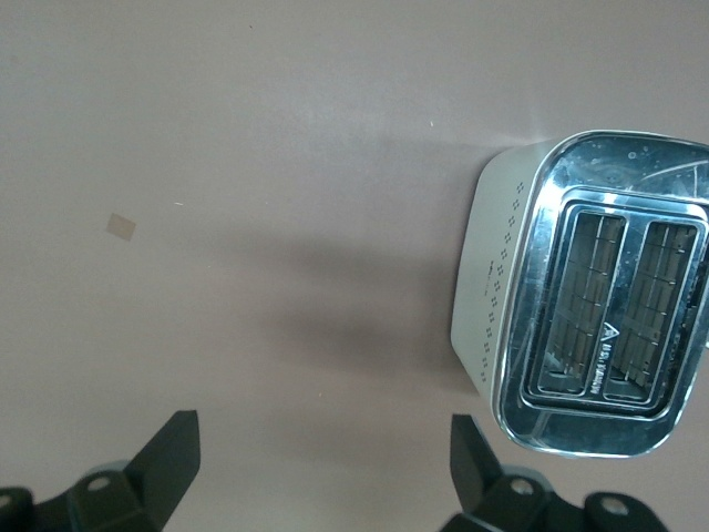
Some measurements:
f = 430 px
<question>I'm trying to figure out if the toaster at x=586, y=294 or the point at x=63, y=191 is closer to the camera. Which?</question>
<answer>toaster at x=586, y=294</answer>
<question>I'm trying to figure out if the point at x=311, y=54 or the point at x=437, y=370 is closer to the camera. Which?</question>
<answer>point at x=311, y=54</answer>
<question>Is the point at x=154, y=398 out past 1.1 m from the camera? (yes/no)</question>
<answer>no</answer>
